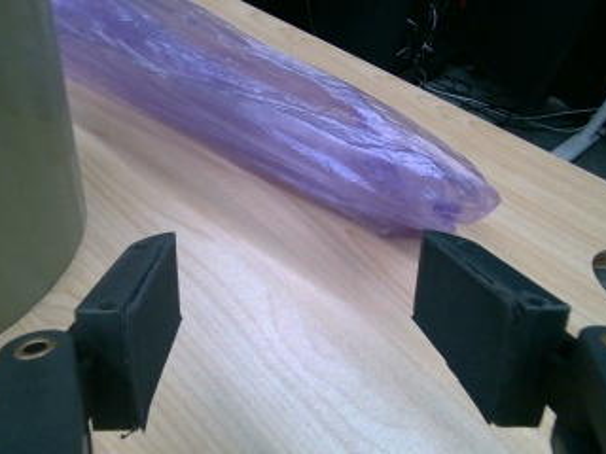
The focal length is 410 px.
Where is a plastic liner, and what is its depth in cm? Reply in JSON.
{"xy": [150, 52], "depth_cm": 26.0}
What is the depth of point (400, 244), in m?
0.221
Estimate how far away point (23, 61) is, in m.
0.128
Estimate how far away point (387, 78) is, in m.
0.356
